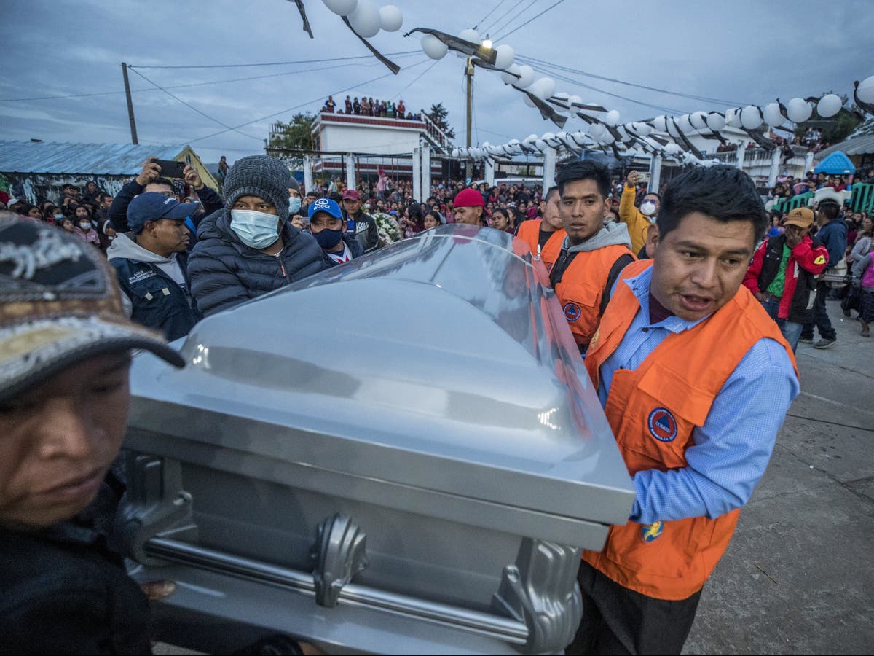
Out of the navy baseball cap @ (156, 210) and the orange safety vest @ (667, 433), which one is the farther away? the navy baseball cap
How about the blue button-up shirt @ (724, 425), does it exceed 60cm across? no
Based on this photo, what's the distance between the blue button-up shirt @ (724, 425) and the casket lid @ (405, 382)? 54.7cm
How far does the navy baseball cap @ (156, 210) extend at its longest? 26.5cm
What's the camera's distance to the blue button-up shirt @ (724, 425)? 88.5cm
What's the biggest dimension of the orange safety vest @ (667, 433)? 62.2cm
